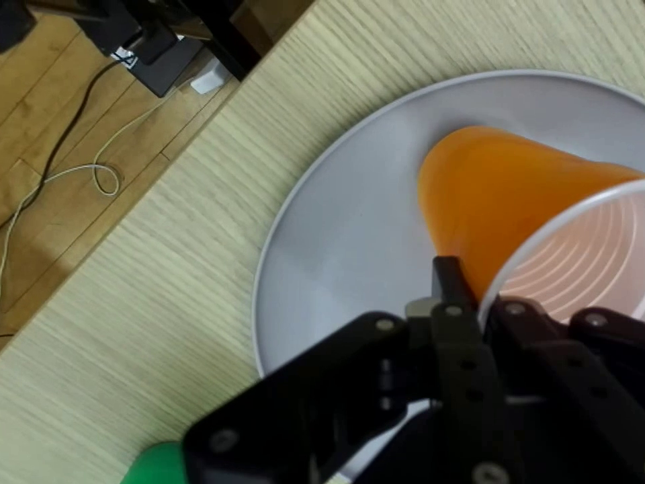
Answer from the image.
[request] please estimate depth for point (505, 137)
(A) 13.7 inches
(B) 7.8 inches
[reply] (B)
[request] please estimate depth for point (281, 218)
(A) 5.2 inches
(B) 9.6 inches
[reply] (B)
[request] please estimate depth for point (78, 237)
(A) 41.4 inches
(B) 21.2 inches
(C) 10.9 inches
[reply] (A)
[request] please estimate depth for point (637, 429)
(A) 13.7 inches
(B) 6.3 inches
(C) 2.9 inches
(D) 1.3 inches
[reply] (C)
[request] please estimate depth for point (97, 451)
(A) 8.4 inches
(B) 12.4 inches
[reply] (B)
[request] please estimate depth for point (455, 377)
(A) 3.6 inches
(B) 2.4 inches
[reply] (A)
